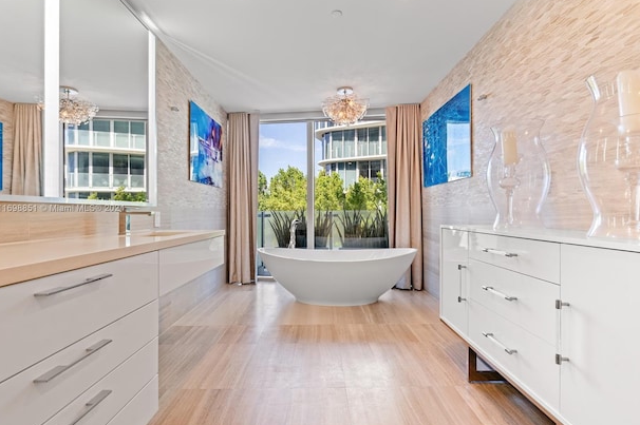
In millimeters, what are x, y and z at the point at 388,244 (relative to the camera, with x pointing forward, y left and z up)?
(4361, -985, -455)

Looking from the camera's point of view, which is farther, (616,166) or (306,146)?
(306,146)

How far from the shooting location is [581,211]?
1.56 metres

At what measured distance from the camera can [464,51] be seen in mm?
2784

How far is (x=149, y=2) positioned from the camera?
2174mm

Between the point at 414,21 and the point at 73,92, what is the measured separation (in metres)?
2.33

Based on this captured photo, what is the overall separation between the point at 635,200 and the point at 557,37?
3.73 feet

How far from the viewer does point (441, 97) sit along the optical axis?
3438 mm

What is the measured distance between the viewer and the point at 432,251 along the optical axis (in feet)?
12.3

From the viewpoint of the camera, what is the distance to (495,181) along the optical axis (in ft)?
6.29

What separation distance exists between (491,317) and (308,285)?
199 centimetres

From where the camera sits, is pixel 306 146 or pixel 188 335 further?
pixel 306 146

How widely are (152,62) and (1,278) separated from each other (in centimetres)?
246

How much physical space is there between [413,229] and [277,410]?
119 inches

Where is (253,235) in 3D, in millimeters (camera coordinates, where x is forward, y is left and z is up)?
(4389, 939, -332)

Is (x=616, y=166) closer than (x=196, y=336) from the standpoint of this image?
Yes

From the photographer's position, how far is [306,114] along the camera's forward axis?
14.4 feet

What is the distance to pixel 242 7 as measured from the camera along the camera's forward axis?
2.21 metres

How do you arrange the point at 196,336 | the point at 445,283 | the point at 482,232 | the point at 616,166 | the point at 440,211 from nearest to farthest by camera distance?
1. the point at 616,166
2. the point at 482,232
3. the point at 445,283
4. the point at 196,336
5. the point at 440,211

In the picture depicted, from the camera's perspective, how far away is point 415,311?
309 centimetres

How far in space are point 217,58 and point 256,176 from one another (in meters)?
1.77

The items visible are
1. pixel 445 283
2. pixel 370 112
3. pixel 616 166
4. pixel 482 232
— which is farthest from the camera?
pixel 370 112

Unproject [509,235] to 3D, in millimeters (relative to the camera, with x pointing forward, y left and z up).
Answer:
(1385, -877, -107)
